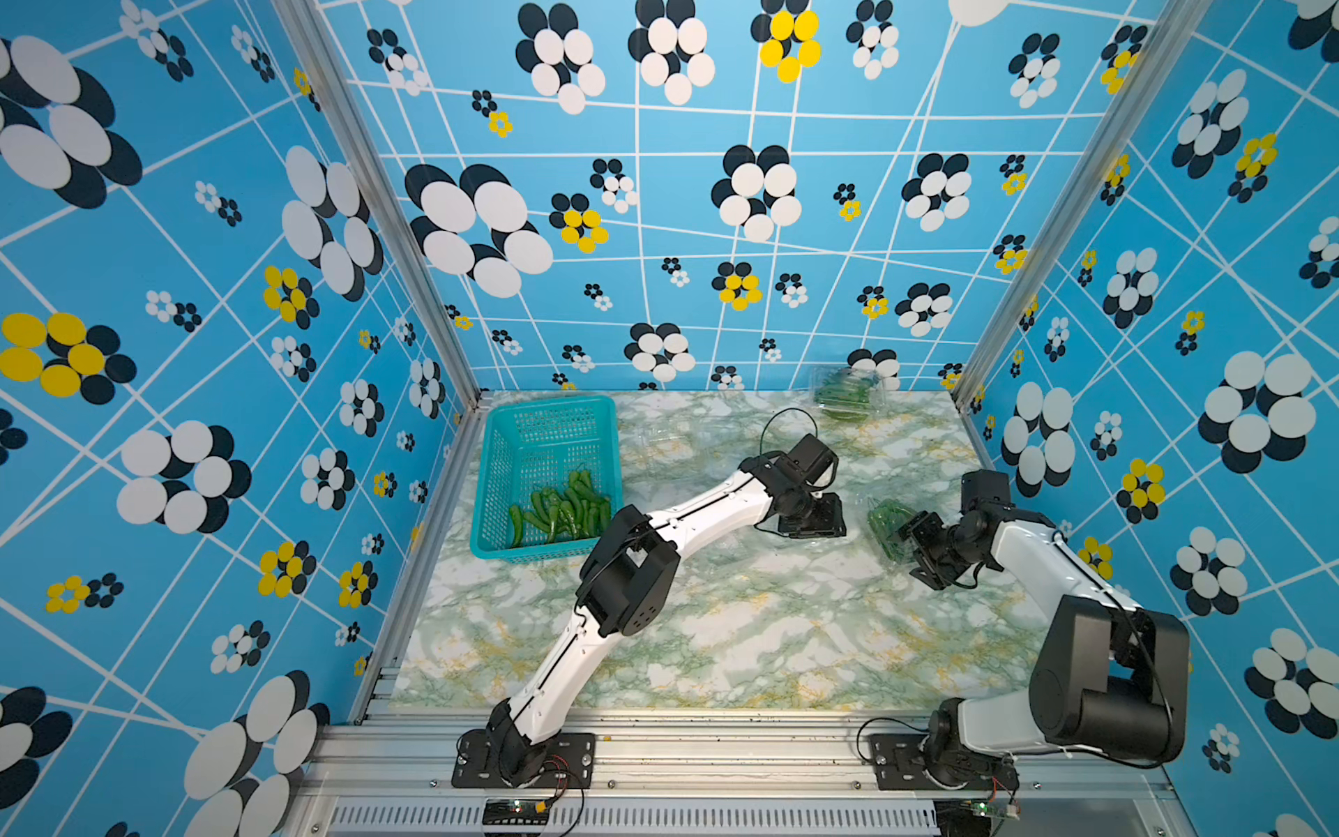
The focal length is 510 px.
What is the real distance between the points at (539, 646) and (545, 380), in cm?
63.2
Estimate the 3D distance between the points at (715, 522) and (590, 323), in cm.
62.5
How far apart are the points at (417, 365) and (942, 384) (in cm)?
119.0
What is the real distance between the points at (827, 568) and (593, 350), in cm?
68.5
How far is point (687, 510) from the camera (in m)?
0.617
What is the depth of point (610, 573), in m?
0.593
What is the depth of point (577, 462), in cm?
110.9
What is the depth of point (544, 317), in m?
1.111
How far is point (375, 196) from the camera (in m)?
0.870
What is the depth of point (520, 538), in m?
0.979
